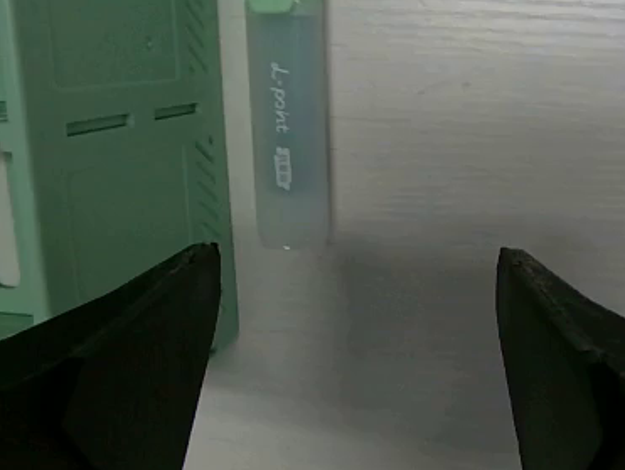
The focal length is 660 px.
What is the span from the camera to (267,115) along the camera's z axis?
0.201 m

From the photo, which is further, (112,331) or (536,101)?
(536,101)

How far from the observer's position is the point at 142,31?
172 millimetres

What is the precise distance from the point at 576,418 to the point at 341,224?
0.139 m

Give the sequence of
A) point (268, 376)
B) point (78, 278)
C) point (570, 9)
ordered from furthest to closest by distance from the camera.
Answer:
1. point (268, 376)
2. point (570, 9)
3. point (78, 278)

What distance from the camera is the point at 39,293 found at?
0.148 m

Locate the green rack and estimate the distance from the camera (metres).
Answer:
(86, 32), 0.151 metres

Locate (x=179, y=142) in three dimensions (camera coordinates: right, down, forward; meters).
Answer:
(-0.038, -0.027, 0.194)

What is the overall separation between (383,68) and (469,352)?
96 mm

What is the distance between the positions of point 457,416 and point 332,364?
46 mm

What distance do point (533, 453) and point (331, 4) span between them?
0.145 m

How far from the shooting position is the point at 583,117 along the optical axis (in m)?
0.186

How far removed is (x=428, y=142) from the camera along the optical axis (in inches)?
7.97

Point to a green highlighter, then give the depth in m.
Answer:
(282,48), 0.193 m

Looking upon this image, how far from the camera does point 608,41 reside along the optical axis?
178 millimetres

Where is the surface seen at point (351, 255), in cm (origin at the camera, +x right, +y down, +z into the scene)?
(1.3, 0.6, 22.1)

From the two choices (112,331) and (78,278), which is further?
(78,278)

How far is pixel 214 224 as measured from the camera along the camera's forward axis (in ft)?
0.712

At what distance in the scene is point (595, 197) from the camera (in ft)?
0.624
